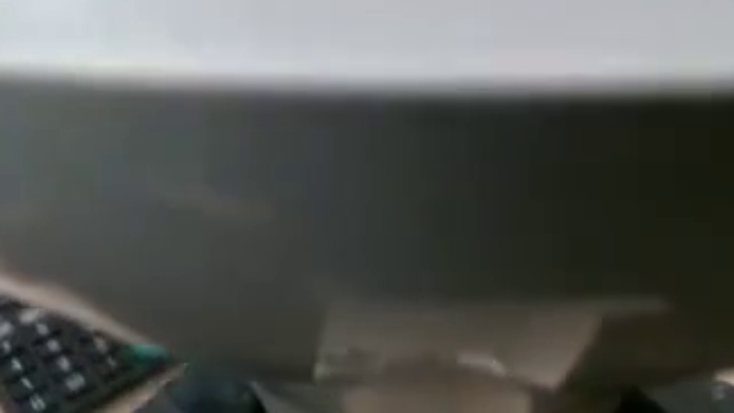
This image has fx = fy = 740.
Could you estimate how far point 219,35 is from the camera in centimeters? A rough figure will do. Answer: 4
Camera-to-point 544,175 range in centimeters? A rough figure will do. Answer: 4
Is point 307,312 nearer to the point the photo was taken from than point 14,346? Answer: Yes.
